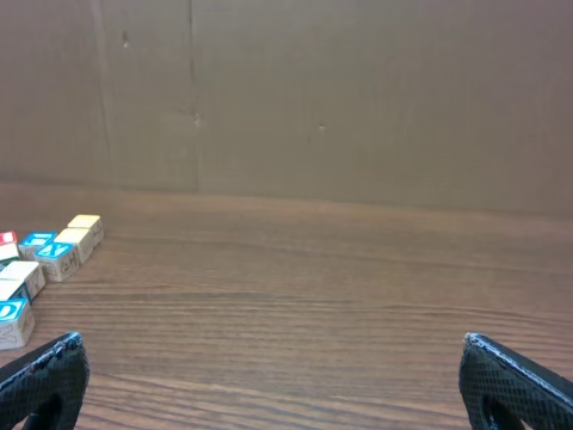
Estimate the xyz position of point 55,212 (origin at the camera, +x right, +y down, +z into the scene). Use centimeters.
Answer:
(-34.0, -0.4, 55.4)

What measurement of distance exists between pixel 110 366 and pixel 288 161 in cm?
39.3

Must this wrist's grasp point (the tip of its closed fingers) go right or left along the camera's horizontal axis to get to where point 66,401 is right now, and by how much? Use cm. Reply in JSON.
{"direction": "left", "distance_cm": 4.5}

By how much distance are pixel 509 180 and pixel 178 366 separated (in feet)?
1.792

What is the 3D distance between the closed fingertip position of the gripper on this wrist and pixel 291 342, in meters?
0.267

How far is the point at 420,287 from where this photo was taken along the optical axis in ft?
1.419

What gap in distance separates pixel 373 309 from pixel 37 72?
0.595 meters

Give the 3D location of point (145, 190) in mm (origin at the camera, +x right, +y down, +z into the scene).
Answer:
(-237, -41, 638)

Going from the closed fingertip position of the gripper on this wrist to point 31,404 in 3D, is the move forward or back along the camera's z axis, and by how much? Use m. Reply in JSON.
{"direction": "back", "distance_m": 0.023}

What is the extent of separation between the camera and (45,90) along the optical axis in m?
0.587

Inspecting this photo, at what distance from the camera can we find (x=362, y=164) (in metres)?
0.606

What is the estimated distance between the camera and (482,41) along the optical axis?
52.2 cm

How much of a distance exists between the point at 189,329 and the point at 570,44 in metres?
0.591

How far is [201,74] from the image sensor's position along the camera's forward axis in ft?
1.848

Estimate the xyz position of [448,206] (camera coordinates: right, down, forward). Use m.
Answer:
(0.257, -0.014, 0.626)

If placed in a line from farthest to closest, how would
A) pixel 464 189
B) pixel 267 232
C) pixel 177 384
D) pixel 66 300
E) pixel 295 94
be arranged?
pixel 464 189 > pixel 295 94 > pixel 267 232 > pixel 66 300 > pixel 177 384

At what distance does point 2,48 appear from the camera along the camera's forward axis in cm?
56.4

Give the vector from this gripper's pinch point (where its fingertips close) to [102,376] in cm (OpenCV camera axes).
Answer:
(-14.3, 9.5, 20.7)

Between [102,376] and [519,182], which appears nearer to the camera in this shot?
[102,376]

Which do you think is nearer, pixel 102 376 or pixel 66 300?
pixel 102 376

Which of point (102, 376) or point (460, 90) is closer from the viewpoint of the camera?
point (102, 376)

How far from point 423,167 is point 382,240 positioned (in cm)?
15.6

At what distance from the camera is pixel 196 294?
401mm

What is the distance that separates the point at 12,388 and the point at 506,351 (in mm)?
96

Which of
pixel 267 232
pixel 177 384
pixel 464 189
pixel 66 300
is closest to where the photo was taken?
pixel 177 384

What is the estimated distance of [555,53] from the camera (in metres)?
0.524

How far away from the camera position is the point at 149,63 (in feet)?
1.839
